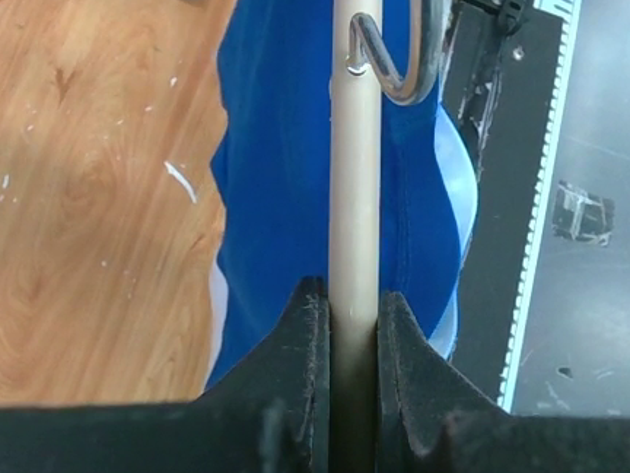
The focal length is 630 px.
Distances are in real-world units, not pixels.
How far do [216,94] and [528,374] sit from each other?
30.8cm

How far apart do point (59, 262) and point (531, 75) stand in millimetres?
389

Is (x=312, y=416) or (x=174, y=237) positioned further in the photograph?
(x=174, y=237)

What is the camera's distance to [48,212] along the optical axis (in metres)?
0.409

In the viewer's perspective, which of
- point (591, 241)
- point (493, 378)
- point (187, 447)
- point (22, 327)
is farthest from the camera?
point (591, 241)

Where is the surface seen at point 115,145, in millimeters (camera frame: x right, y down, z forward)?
(-131, -60, 426)

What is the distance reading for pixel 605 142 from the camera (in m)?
0.522

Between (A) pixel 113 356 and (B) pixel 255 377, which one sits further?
(A) pixel 113 356

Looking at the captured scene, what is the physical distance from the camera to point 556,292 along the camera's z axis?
1.589ft

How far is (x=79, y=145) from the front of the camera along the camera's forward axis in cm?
42.0

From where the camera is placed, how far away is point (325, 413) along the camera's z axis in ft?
0.256

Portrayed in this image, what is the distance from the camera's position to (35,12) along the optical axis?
1.405ft

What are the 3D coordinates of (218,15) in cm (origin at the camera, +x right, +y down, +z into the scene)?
(-7.0, -16.0, 45.9)

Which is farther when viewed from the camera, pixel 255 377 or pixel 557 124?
pixel 557 124

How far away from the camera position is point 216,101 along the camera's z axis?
0.448m

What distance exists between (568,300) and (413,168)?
0.364 m

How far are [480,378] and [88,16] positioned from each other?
1.228ft

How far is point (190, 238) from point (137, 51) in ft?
0.443

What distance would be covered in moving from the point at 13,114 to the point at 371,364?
37.4cm

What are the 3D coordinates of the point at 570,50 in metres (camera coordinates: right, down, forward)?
(0.224, -0.163, 0.530)

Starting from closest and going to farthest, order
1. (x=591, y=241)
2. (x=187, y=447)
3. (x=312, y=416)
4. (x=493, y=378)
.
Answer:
(x=187, y=447) → (x=312, y=416) → (x=493, y=378) → (x=591, y=241)

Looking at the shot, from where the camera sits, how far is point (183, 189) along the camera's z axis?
1.415 ft

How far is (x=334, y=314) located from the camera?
0.119 m
